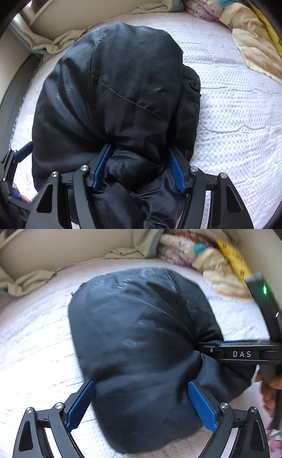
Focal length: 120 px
distance camera to the spot at (59, 301): 0.347 meters
depth at the spot at (49, 320): 0.294 meters
deeper object, the spot at (236, 358) vs the spot at (228, 289): the spot at (228, 289)
closer to viewer the spot at (105, 273) vs the spot at (209, 332): the spot at (209, 332)
